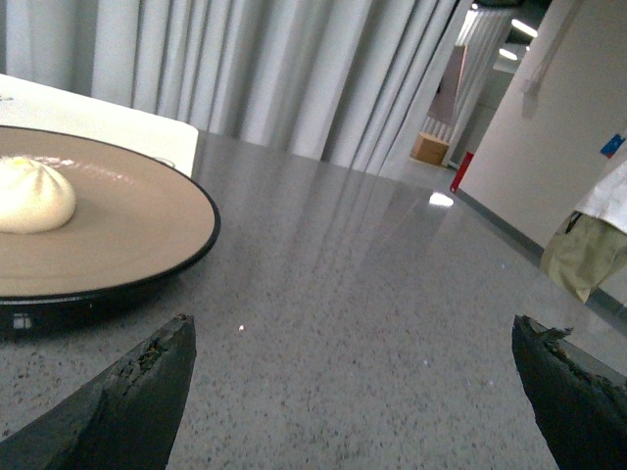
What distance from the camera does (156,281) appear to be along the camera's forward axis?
20.2 centimetres

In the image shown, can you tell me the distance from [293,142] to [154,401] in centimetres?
69.8

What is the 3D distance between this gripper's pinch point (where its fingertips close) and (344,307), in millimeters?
227

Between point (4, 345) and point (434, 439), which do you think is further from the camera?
point (434, 439)

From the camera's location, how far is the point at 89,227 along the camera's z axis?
26.6cm

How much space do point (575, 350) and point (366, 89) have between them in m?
0.684

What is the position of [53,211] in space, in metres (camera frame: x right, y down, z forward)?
(-0.161, -0.018, 0.239)

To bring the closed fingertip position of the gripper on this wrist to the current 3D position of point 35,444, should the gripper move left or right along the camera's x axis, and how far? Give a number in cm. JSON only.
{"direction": "left", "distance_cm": 5.1}

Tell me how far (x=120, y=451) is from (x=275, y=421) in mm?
147

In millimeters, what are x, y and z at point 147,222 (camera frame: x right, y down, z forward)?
(-123, -12, 287)

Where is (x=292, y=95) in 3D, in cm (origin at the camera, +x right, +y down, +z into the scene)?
(-3.9, -26.0, 70.2)

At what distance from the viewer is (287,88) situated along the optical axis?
2.250ft

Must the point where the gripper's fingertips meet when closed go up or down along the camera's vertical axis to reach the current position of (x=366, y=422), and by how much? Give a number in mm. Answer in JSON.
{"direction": "down", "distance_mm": 83}

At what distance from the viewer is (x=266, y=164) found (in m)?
0.626

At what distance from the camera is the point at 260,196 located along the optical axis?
1.610ft

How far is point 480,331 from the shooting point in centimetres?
36.5

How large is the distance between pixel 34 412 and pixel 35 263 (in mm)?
87

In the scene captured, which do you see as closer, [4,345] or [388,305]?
[4,345]

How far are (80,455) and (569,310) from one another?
565mm

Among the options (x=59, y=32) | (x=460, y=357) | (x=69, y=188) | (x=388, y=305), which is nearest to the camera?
(x=69, y=188)

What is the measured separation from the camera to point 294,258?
37.3 cm

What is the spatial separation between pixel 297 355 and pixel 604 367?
0.196 m

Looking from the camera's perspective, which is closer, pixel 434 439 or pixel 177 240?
pixel 434 439

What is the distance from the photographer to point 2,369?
181 mm

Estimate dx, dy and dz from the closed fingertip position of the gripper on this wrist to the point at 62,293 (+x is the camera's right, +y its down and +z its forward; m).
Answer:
(-0.118, 0.001, 0.069)

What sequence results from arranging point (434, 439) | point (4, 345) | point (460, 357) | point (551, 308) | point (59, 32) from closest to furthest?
point (4, 345) < point (434, 439) < point (460, 357) < point (551, 308) < point (59, 32)

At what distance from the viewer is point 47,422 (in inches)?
2.50
